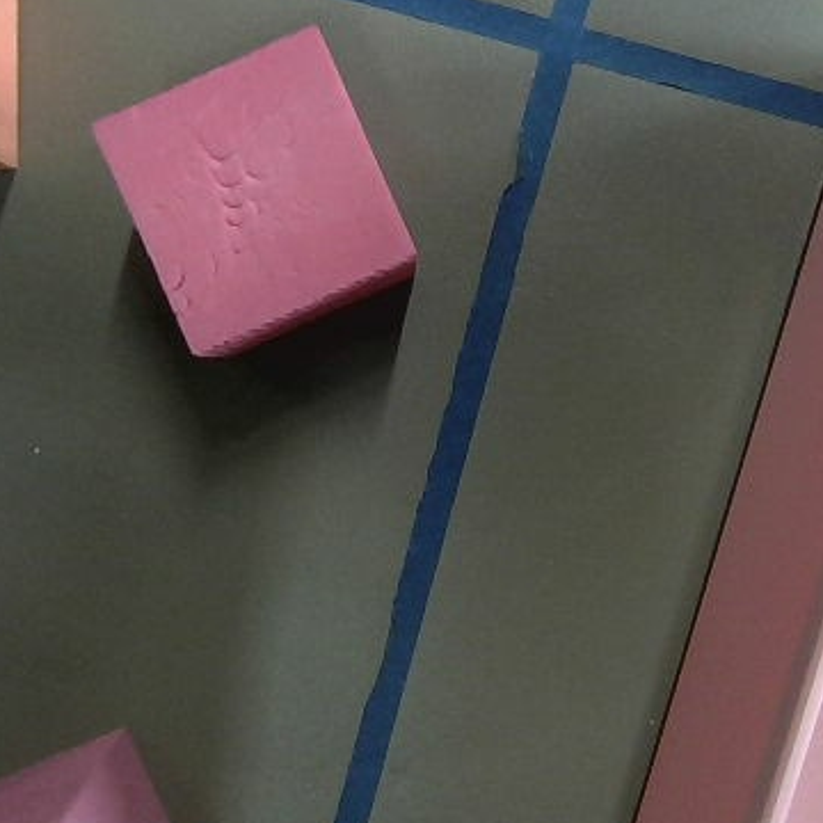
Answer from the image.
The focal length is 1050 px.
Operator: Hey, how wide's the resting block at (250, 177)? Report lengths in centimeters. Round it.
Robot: My estimate is 6 cm.
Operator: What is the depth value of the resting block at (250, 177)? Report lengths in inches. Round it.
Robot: Approximately 10 in.
